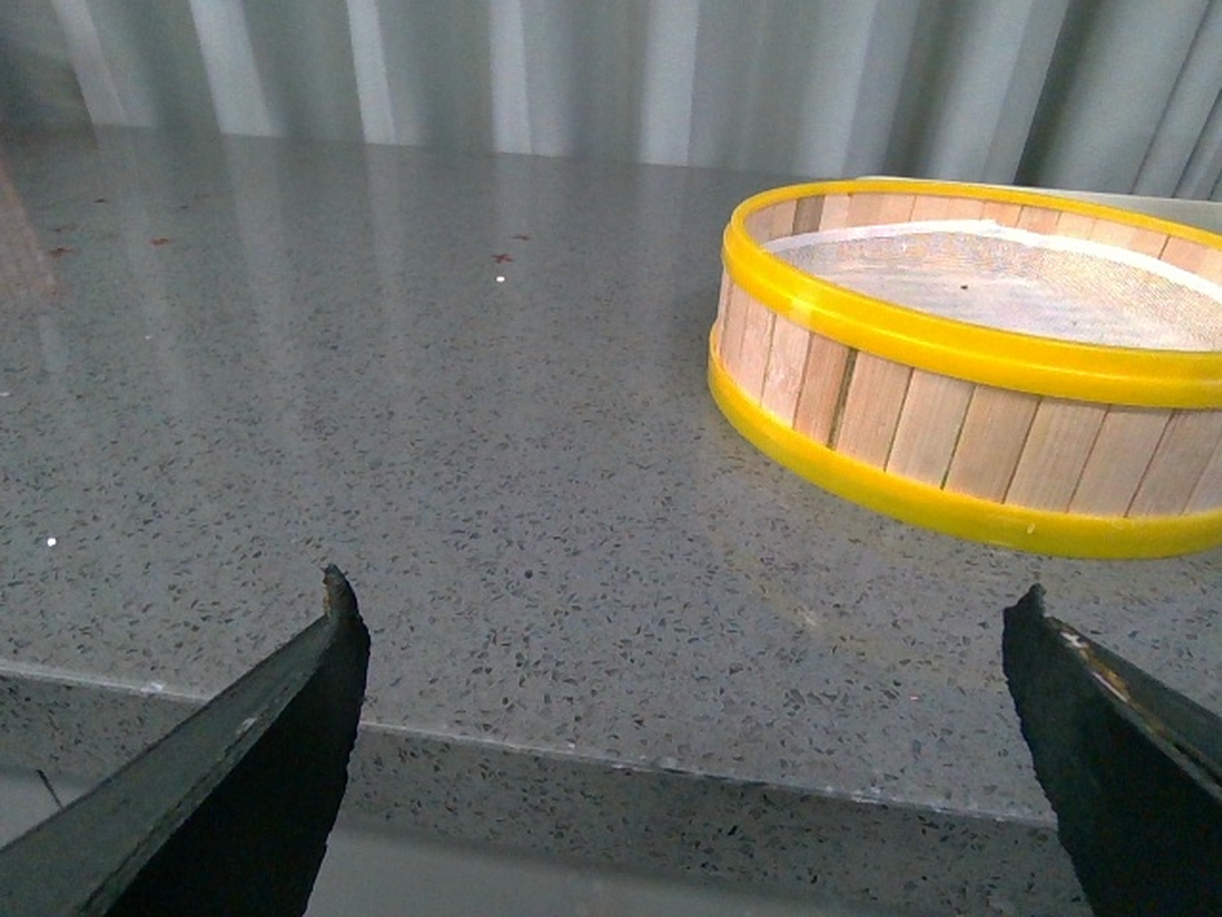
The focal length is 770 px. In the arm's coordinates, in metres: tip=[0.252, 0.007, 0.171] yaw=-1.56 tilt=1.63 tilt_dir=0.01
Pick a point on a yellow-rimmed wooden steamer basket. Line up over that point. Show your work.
Yellow-rimmed wooden steamer basket: at (990, 430)
Spot straight below the gripper: below the image
Gap right in the image ≈ 0.103 m
Gap up in the image ≈ 0.122 m
Image right, in the arm's axes = (cos(yaw), sin(yaw)) = (cos(-1.56), sin(-1.56)) = (0.011, -1.000)
Image up, in the arm's axes = (-sin(yaw), cos(yaw)) = (1.000, 0.011)
Move = gap right · image right + gap up · image up = 0.103 · (0.011, -1.000) + 0.122 · (1.000, 0.011) = (0.123, -0.102) m
New position = tip + move = (0.252, 0.007) + (0.123, -0.102) = (0.375, -0.095) m
Distance to move = √(0.123² + (-0.102)²) = 0.160 m
Lined up before the move (within 0.02 m)? 0.160 ≥ 0.02, so no
